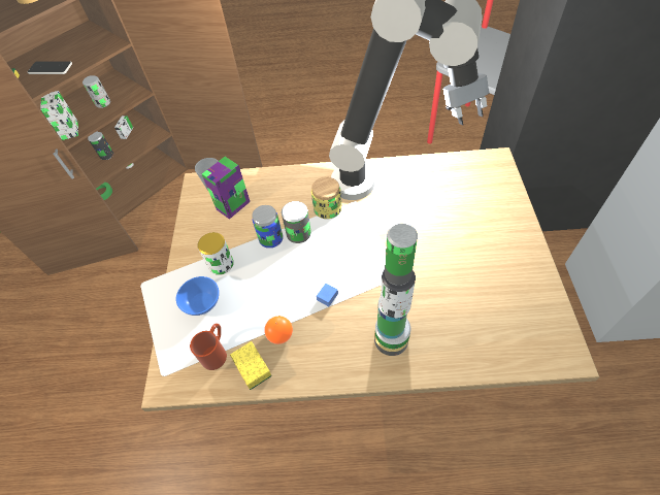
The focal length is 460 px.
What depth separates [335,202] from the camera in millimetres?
1339

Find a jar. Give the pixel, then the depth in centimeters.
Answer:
[267, 226], 126.1 centimeters

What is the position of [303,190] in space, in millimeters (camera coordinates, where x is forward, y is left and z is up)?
(1469, 84, 183)

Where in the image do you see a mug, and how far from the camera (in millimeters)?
[205, 345], 1159 millimeters

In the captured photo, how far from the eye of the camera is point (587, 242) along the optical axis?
5.856 feet

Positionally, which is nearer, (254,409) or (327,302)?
(327,302)

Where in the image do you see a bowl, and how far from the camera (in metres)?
(197, 296), 1.262 metres

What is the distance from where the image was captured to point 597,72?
4.633ft

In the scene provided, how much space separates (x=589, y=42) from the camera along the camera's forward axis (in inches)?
52.31

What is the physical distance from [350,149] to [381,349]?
54.3 centimetres

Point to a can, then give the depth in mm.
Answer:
[400, 253], 795 mm

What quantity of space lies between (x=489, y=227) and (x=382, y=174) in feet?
1.226

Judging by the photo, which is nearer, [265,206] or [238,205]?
[265,206]

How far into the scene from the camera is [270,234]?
1.288m

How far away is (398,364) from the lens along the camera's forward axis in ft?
3.680

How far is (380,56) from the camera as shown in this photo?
40.79 inches

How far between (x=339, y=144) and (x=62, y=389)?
4.806 feet

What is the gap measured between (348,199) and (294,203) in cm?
20.7

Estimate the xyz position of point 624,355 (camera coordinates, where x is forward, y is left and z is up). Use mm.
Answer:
(1739, -1112, -407)

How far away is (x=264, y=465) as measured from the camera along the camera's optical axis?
1598 mm

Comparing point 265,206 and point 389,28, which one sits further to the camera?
point 265,206
